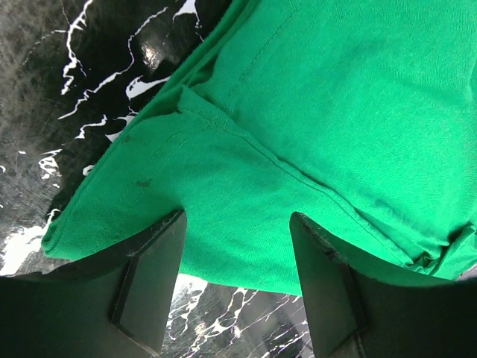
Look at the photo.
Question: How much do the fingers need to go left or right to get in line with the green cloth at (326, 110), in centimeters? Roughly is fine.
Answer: right by 5

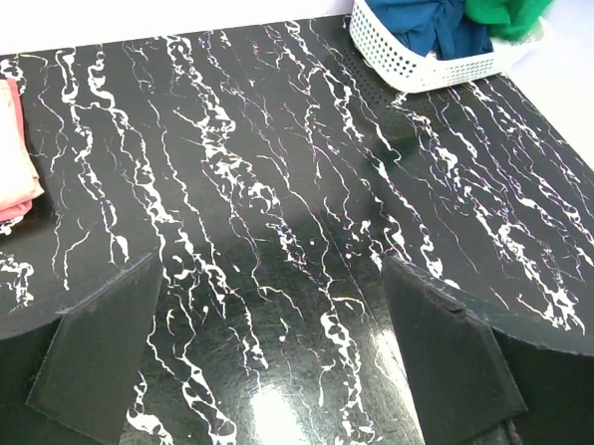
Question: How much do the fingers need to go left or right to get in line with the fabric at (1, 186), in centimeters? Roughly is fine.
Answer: left by 28

